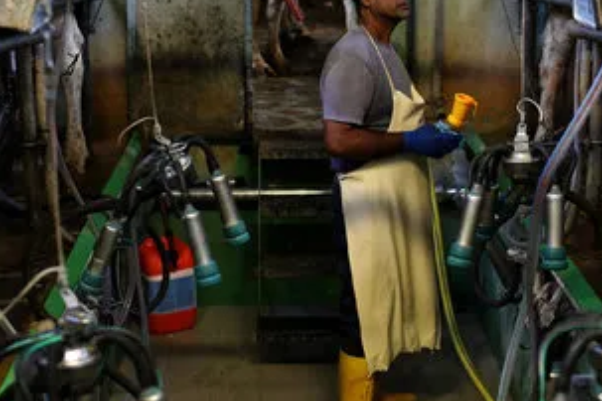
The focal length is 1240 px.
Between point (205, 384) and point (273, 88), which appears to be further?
point (273, 88)

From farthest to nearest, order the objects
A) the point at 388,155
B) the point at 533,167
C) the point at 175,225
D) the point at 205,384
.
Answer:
the point at 175,225
the point at 205,384
the point at 388,155
the point at 533,167

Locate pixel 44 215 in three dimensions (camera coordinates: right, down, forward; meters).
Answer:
(-1.22, 0.07, 5.95)

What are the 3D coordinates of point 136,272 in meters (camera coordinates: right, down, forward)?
(-0.66, 0.29, 4.97)

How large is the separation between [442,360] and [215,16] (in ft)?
8.72

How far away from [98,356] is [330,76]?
2.98 meters

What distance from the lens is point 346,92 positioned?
5.24 m

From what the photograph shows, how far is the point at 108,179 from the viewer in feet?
22.6

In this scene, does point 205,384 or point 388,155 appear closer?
point 388,155

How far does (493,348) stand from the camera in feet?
21.9

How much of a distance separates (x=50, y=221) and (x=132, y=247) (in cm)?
138

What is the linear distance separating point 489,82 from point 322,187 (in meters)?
1.50

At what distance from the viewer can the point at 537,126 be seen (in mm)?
6812

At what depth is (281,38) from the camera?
31.8 feet

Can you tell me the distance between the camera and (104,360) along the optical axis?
2608 millimetres

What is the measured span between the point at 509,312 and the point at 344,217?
1.22m

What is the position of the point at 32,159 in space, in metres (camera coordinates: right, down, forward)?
(-1.21, -0.18, 5.62)

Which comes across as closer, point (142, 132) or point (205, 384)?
point (205, 384)

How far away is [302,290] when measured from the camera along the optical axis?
6.89m

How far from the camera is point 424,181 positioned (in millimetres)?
5537

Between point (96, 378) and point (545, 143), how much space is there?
3345 millimetres

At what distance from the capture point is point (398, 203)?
545 centimetres

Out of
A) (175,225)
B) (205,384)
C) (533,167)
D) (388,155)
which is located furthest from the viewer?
(175,225)
